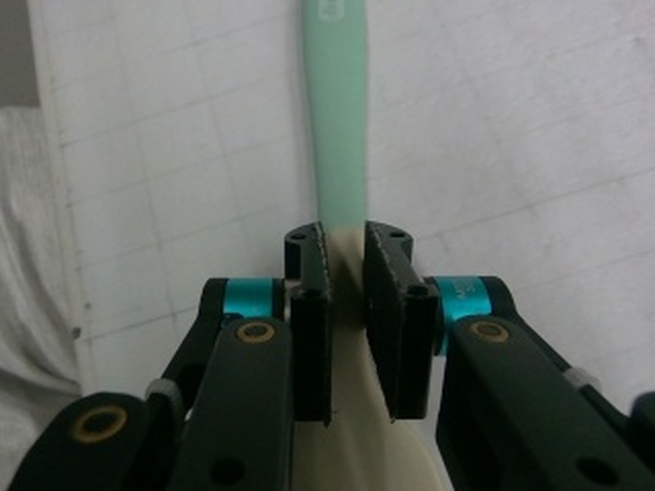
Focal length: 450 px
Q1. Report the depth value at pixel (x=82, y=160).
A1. 5.0in, roughly.

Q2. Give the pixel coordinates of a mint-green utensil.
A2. (x=336, y=113)

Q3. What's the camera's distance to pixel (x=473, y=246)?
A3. 4.5in.

